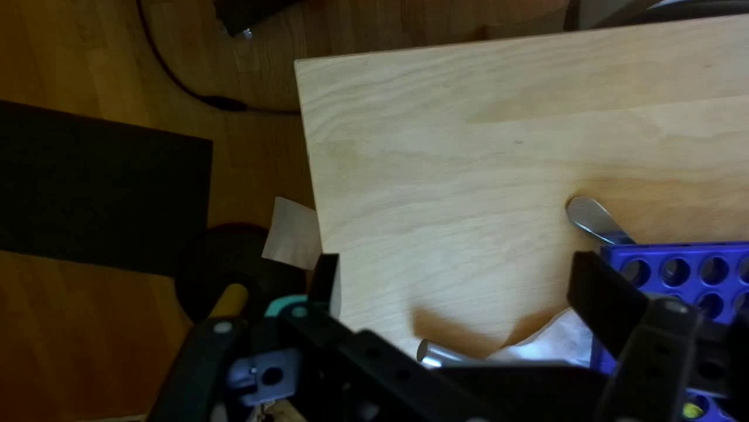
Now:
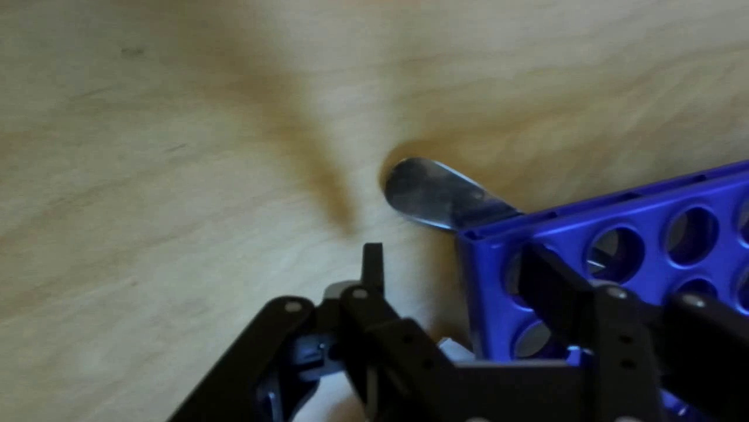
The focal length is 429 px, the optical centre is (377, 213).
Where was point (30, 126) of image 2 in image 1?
[481, 154]
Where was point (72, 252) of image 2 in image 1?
[469, 205]
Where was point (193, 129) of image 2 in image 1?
[534, 168]
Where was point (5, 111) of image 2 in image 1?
[476, 147]
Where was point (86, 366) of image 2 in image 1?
[448, 255]
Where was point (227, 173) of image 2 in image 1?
[539, 188]
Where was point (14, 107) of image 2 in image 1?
[479, 146]
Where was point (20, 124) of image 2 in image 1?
[478, 153]
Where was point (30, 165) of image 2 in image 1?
[473, 168]
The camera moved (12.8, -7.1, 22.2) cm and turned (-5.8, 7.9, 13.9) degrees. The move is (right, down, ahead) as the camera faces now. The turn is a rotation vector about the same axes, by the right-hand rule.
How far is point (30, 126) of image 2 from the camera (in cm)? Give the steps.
Match in image 1: (481, 154)
Lens distortion: small
Corrected for the turn = (481, 154) rotated by (5.8, -7.9, -13.9) degrees = (400, 95)
Disparity in x = 400 - 30 = 370 px
Pixels from centre = 400 - 377 = 23 px
Depth = (focal length * move right - pixels from centre * move ahead) / disparity = (429 * 12.8 - 23 * 22.2) / 370 = (5491.2 - 510.6) / 370 = 4980.6 / 370 = 13.5 cm
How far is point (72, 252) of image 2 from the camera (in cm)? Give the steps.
Match in image 1: (469, 205)
Lens distortion: small
Corrected for the turn = (469, 205) rotated by (5.8, -7.9, -13.9) degrees = (400, 148)
Disparity in x = 400 - 72 = 328 px
Pixels from centre = 400 - 377 = 23 px
Depth = (focal length * move right - pixels from centre * move ahead) / disparity = (429 * 12.8 - 23 * 22.2) / 328 = (5491.2 - 510.6) / 328 = 4980.6 / 328 = 15.2 cm
